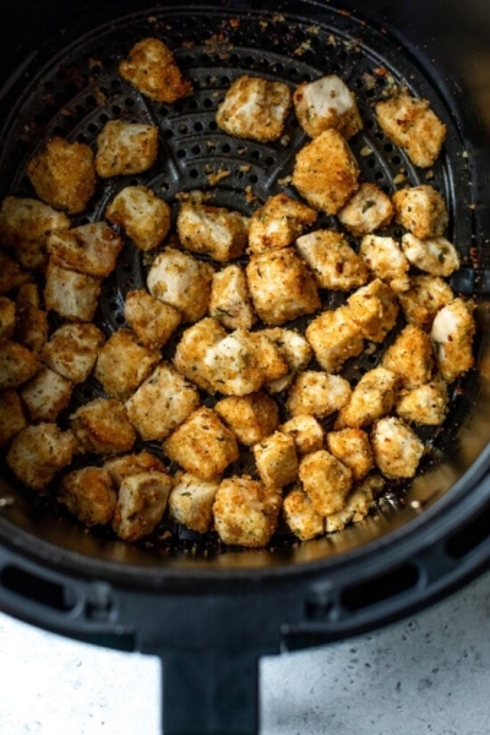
(1) Does the crispy coated chicken cube @ <326, 172> measure wider than 4cm across?
Solution: no
